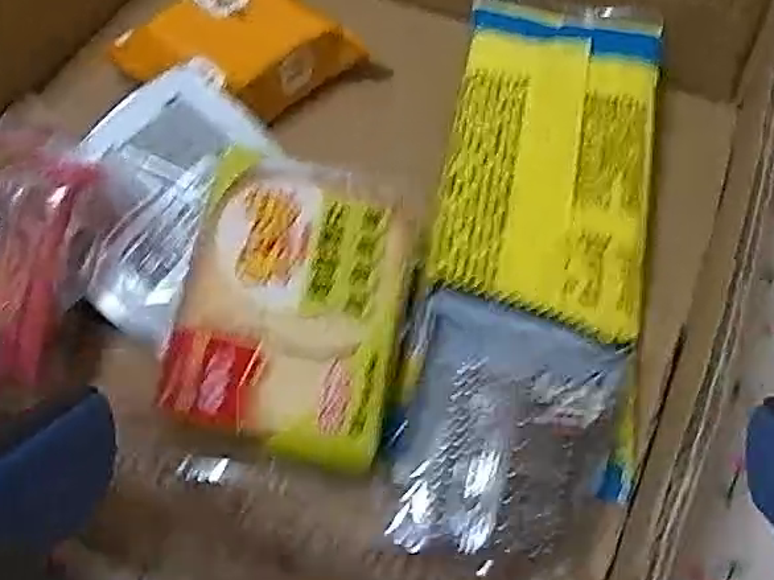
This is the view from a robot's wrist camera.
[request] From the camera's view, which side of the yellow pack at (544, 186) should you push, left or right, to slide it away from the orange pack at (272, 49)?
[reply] left
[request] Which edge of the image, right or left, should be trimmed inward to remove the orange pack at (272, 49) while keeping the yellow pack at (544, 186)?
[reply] left
